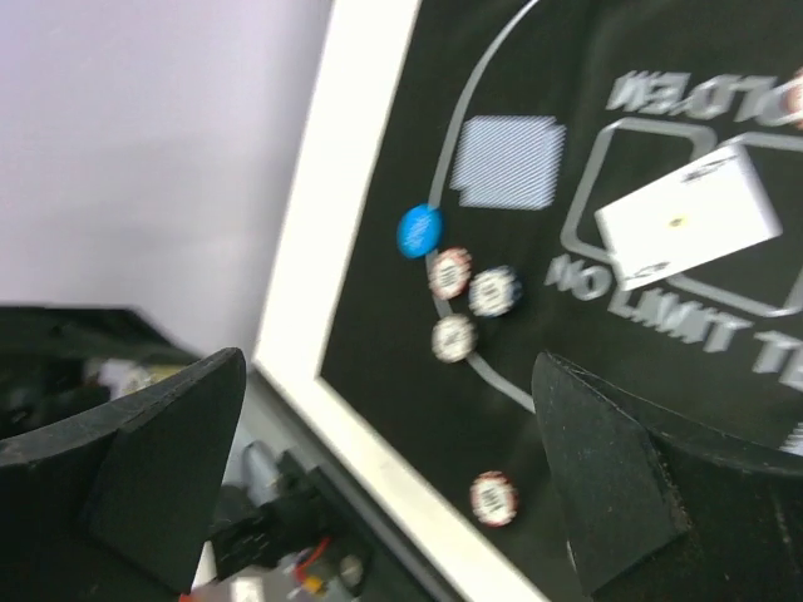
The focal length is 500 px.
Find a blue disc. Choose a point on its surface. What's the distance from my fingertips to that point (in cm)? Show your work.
Where the fingertips would meet: at (389, 361), depth ≈ 14.9 cm
Blue disc: at (417, 237), depth ≈ 48.8 cm
Ahead = object depth − fingertip depth = 48.8 − 14.9 = 33.9 cm
Right of the fingertips ≈ 2.1 cm
Down from the fingertips ≈ -7.9 cm
Straight-line distance = √(ahead² + right² + down²) = √(33.9² + 2.1² + (-7.9)²) = 34.9 cm
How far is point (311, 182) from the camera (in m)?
0.65
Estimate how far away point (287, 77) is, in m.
0.68
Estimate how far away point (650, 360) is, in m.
0.32
